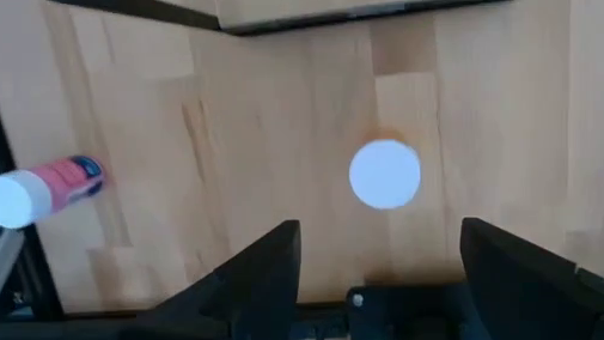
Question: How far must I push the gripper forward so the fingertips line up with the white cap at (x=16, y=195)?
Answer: 146 millimeters.

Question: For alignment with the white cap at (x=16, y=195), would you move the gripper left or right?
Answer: Left.

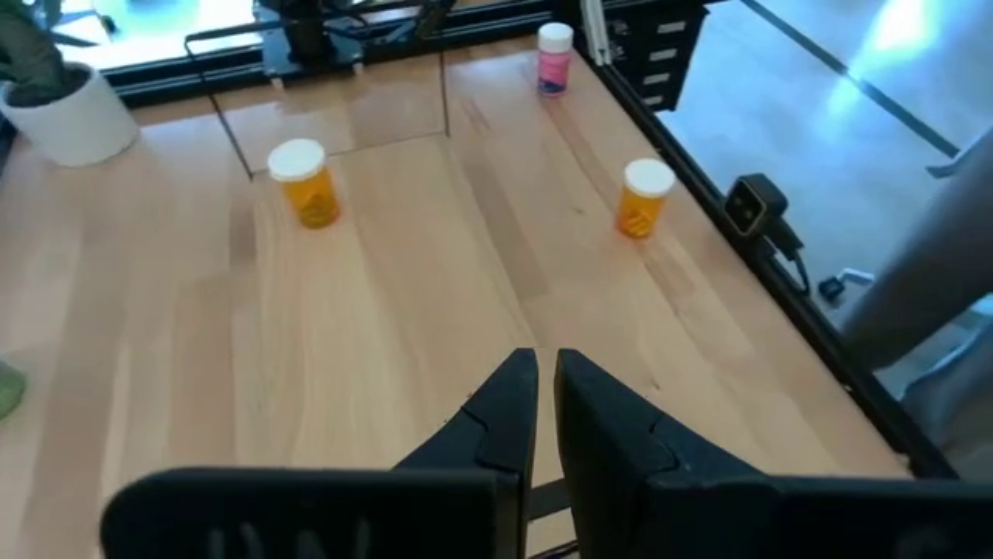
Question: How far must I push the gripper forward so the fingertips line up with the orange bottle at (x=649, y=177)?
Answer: 371 millimeters.

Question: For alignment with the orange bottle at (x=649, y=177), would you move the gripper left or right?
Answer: Right.

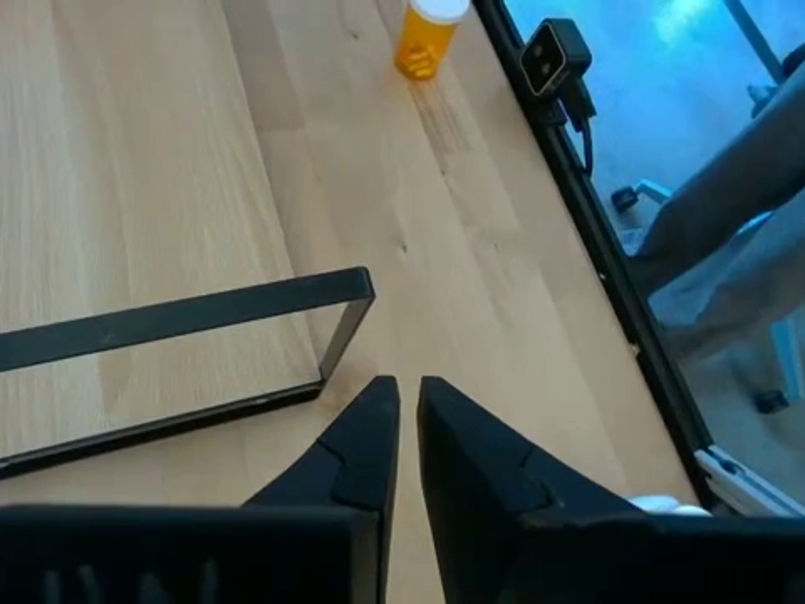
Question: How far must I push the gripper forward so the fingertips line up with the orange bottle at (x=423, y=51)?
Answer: 376 millimeters.

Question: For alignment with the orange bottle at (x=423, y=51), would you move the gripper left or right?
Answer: Right.

